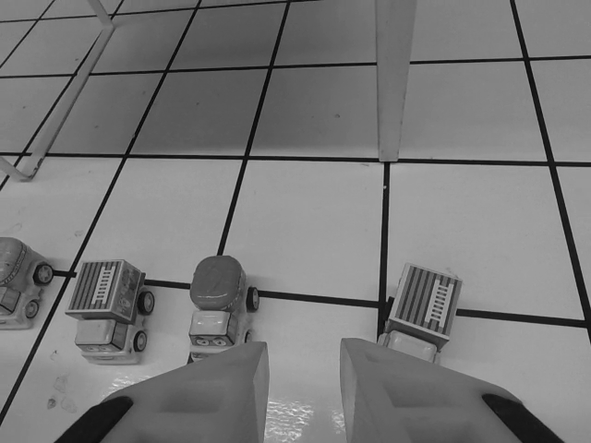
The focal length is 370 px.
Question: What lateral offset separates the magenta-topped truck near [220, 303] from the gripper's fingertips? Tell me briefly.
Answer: Should be 39 millimetres to the left.

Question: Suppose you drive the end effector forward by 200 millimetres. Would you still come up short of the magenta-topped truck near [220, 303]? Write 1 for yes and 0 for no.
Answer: 0

